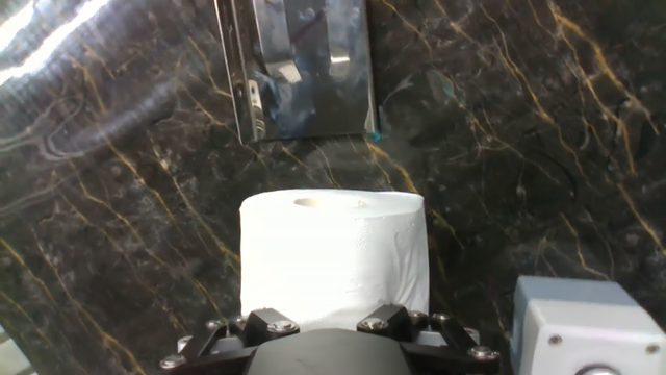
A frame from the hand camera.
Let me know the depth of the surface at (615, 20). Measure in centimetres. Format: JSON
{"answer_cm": 29.8}
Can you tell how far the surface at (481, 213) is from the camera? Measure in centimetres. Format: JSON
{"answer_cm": 33.9}
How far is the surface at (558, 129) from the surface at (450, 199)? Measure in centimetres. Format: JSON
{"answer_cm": 8.5}
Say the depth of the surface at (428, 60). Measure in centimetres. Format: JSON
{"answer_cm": 32.3}
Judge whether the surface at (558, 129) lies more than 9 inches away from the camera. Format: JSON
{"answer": true}
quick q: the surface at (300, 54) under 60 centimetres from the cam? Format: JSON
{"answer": true}
